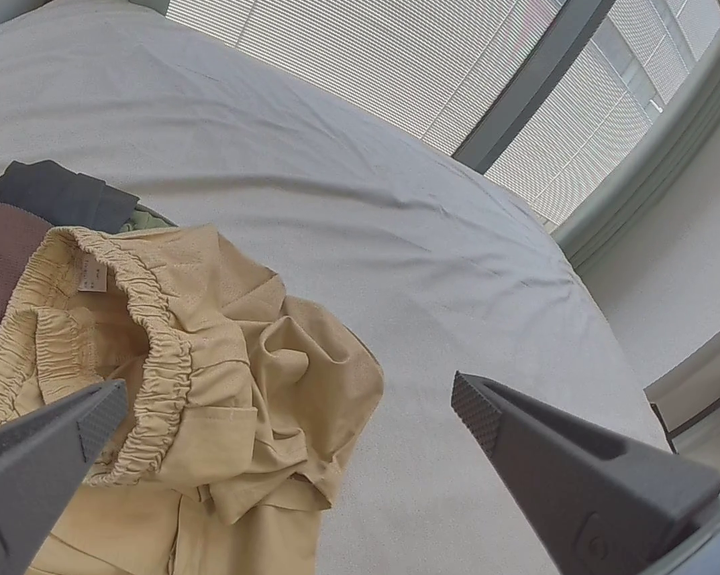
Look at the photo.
**Question:** Can you tell how far point 346,43 is from the camera?
Options: 103.9 centimetres | 59.5 centimetres | 181.2 centimetres | 34.1 centimetres
**Answer:** 103.9 centimetres

**Question:** I want to know how far point 58,314 is from point 346,43.
Options: 124.7 centimetres | 1083.9 centimetres | 256.4 centimetres | 527.2 centimetres
**Answer:** 124.7 centimetres

**Question:** What depth does the camera see point 482,347 at?
Options: 116.4 centimetres | 231.3 centimetres | 29.5 centimetres | 58.6 centimetres
**Answer:** 58.6 centimetres

**Question:** Which lies at a shorter distance from the camera: point 319,352 or point 490,169?
Options: point 490,169 | point 319,352
**Answer:** point 319,352

